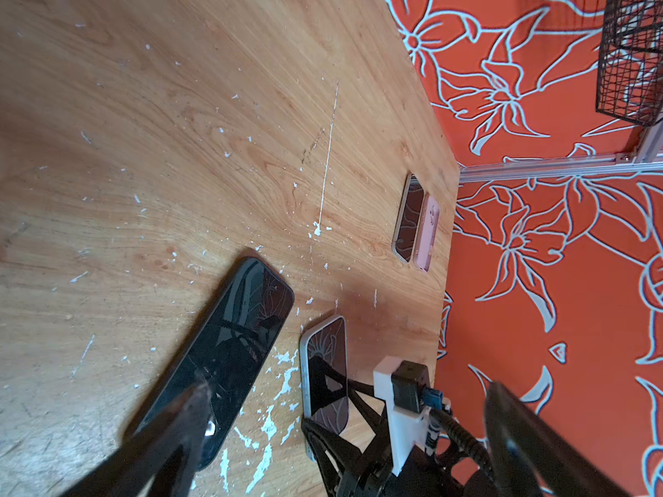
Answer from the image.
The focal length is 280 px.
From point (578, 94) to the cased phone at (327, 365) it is 66.5 centimeters.
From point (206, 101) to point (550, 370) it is 82.7 centimeters.
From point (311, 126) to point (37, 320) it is 26.1 centimeters.
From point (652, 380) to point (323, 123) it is 78.6 centimeters.
